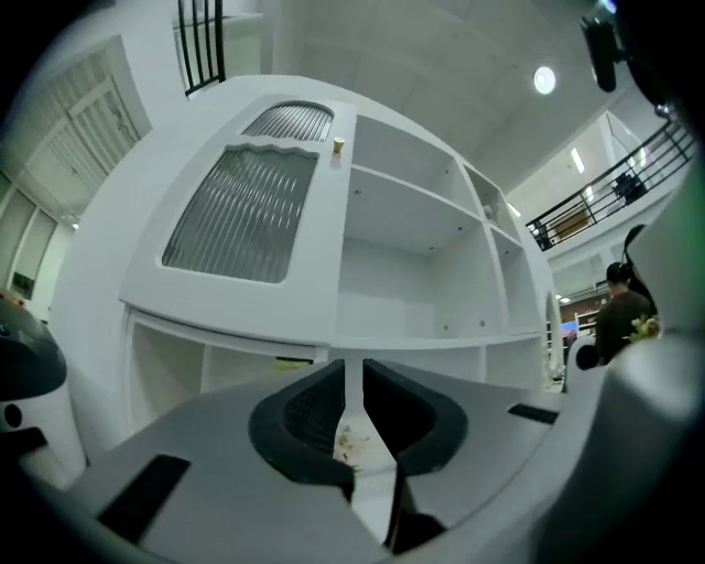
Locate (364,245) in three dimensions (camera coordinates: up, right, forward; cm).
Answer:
(12.0, 4.0, 54.1)

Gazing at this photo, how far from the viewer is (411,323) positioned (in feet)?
1.670

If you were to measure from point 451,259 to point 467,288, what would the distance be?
0.394 feet

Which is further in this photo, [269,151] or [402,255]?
[402,255]

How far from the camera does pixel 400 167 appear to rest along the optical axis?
577 millimetres

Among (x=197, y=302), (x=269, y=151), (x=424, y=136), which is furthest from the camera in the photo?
(x=424, y=136)

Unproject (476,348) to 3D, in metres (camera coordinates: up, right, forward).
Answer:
(-0.283, 0.520, 0.573)

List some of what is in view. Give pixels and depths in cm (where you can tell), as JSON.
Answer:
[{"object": "small gold knob", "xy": [338, 144], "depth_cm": 25.7}, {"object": "person", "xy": [622, 310]}, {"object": "thin slit", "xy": [353, 369], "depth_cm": 41.9}, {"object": "door", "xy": [248, 215]}]

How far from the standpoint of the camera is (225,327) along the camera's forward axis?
15.3 cm

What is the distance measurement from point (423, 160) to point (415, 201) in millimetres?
343

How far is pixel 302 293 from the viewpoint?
0.609 feet

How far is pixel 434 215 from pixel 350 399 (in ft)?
1.801

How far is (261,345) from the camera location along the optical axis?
0.564 ft

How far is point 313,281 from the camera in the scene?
0.193m

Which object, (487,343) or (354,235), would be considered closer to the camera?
(487,343)

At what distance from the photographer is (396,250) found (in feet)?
1.873

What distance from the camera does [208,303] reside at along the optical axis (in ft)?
0.501

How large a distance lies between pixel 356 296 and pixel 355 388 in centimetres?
25.9
